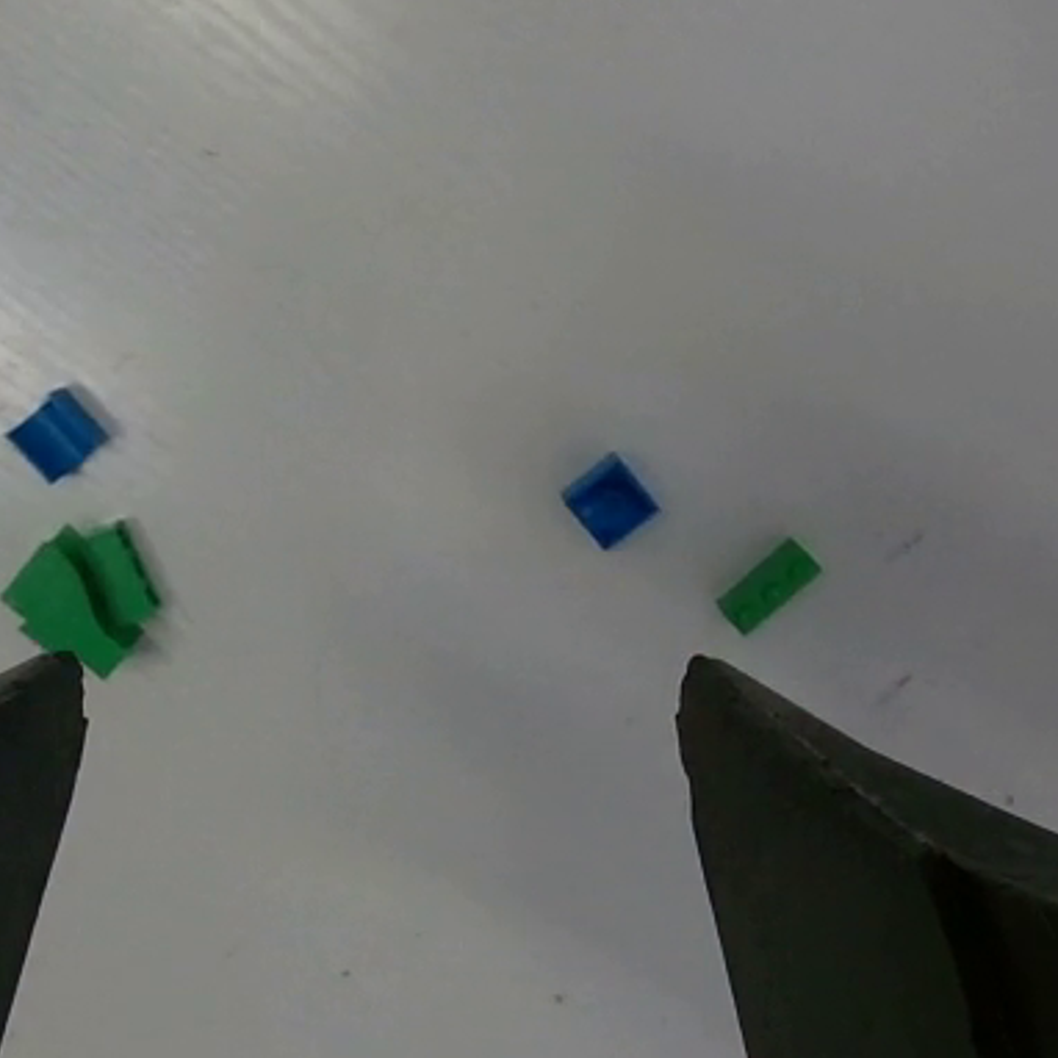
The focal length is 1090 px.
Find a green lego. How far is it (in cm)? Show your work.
Position in the image: (785, 571)
Opposite edges: (729, 622), (807, 551)
Apparent size = √((807 − 729)² + (622 − 551)²) = 105 px
Physical size ≈ 2.4 cm
Depth = focal length × physical size ÷ apparent size = 1090 × 2.4 ÷ 105 = 24.9 cm
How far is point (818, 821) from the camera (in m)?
0.096
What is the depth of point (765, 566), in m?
0.258
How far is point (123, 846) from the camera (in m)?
0.291
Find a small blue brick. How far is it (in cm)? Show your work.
Position in the image: (605, 497)
Opposite edges: (581, 524), (638, 479)
Apparent size = √((638 − 581)² + (524 − 479)²) = 73 px
Physical size ≈ 1.6 cm
Depth = focal length × physical size ÷ apparent size = 1090 × 1.6 ÷ 73 = 23.9 cm
